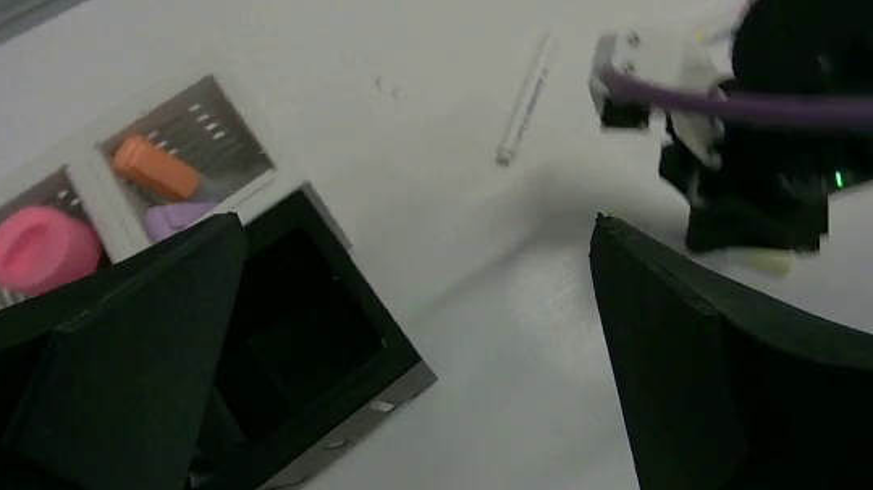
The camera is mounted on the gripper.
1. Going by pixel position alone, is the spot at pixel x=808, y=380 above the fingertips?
No.
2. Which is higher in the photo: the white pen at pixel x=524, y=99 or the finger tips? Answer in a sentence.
In the photo, the white pen at pixel x=524, y=99 appears higher than the finger tips.
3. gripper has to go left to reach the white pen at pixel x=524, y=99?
No
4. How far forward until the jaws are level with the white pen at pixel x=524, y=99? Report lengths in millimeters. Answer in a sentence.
The forward offset of the white pen at pixel x=524, y=99 from the gripper's fingertips along the gripper's axis is 257 millimetres.
